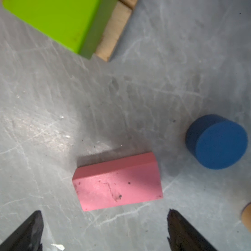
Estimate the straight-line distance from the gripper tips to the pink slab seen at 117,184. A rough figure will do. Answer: 0.02 m
